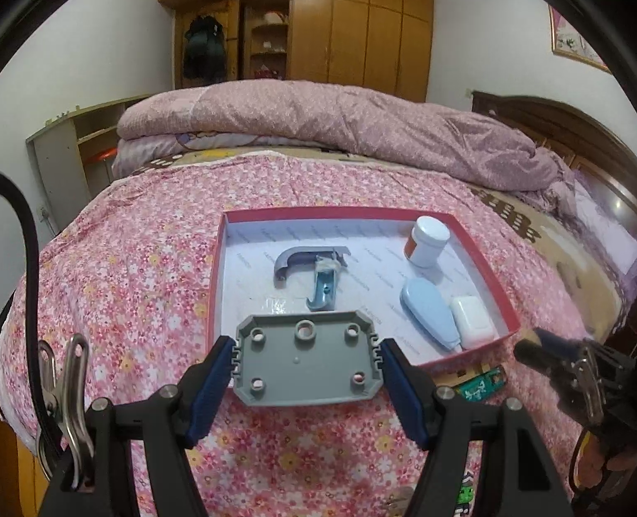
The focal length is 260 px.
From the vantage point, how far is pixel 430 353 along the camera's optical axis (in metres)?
0.20

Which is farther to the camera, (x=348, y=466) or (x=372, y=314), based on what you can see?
(x=372, y=314)

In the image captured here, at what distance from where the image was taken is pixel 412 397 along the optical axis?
7.3cm

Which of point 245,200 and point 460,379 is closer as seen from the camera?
point 460,379

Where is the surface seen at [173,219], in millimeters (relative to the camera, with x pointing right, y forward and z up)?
(-187, 290, 53)

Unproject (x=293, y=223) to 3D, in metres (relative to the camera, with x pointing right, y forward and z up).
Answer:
(-0.027, 0.271, 0.038)

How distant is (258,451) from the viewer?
0.13 metres

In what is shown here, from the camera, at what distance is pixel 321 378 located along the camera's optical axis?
0.10 m

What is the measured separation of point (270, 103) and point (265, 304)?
0.65m

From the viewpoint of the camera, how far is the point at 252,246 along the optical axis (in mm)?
254

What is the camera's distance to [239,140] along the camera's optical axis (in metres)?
0.65

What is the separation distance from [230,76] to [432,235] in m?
3.18

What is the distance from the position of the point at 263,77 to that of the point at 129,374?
3.29m

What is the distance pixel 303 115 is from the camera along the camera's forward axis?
63.3cm

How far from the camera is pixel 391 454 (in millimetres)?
137

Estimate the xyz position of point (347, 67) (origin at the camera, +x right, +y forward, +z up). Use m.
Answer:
(0.337, 2.181, 2.079)

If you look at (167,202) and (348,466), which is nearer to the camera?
(348,466)

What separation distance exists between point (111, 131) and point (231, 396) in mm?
1653

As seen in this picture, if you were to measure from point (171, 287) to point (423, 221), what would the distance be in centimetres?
25.9

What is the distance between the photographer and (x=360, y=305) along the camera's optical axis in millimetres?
222

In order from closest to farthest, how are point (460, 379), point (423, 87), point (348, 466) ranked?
point (348, 466)
point (460, 379)
point (423, 87)

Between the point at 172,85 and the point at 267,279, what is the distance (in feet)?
11.64

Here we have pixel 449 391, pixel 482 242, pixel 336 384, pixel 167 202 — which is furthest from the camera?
pixel 167 202
